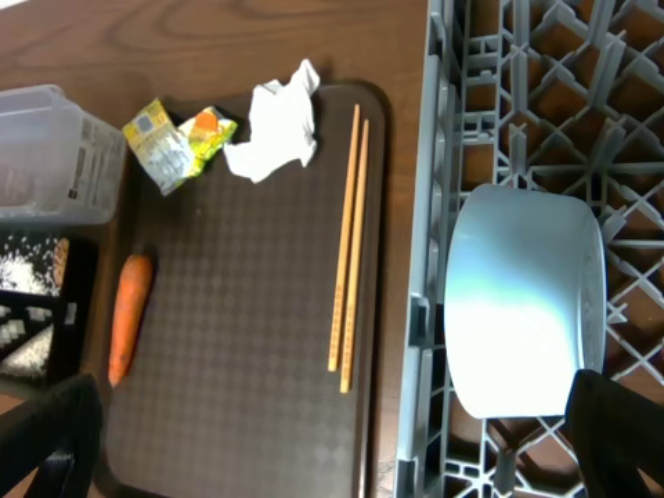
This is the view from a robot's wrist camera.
From the camera, how far is the spot at (596, 386)? Use cm. Answer in JSON.
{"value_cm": 7.4}
Where along the depth axis is the spot at (527, 98), counting from the camera? Use cm. Answer in JSON.
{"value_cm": 34.4}
What's the z-distance of the spot at (610, 194) from the camera? Use cm. Answer in JSON.
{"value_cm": 31.6}
